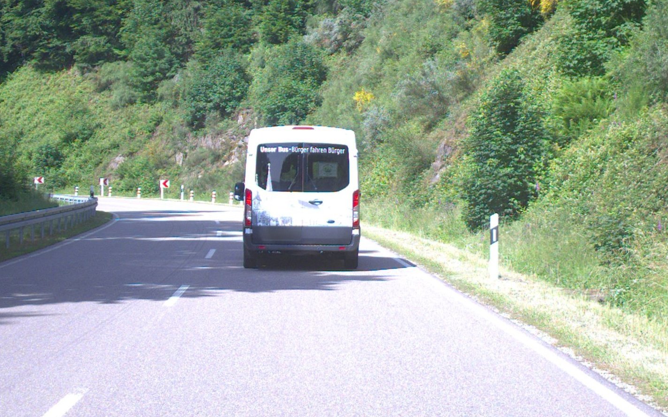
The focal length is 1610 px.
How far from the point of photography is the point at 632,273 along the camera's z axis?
21.9m

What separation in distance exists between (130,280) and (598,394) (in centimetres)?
1371

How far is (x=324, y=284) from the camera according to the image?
23784 millimetres

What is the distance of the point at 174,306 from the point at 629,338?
6.37 meters

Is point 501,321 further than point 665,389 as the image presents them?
Yes

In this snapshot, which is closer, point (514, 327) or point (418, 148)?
point (514, 327)

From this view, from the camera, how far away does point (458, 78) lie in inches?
2587

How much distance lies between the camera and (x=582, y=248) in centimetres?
2890

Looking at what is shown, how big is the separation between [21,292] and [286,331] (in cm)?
688

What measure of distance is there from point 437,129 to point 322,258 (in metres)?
39.5

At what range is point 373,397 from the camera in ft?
38.1

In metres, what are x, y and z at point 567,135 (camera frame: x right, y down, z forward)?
(5.78, -1.79, 39.78)

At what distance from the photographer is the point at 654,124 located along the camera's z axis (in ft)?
119

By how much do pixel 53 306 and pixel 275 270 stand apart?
7573 mm

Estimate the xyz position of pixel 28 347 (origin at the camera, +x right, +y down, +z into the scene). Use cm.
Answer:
(-282, 127, 1494)

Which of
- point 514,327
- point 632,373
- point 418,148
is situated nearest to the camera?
point 632,373

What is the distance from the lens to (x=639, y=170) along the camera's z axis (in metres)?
32.7

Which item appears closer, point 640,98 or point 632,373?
point 632,373

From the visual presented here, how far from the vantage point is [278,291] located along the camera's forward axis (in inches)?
877

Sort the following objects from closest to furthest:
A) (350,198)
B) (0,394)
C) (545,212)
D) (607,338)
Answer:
1. (0,394)
2. (607,338)
3. (350,198)
4. (545,212)

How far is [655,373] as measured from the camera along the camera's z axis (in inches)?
503

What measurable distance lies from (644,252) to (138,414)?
13.1 metres

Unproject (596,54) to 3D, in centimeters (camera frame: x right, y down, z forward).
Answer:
(739, -432, 4526)
